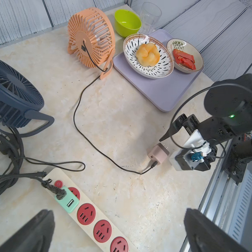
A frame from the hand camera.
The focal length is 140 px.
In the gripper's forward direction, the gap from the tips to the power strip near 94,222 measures 113 millimeters.
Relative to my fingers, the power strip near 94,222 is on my left.
